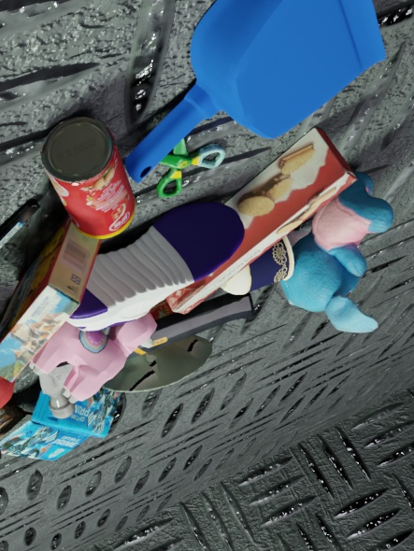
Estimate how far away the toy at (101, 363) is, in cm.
109.5
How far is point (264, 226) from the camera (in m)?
1.028
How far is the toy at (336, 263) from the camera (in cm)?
113.6
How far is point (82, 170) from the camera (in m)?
0.760
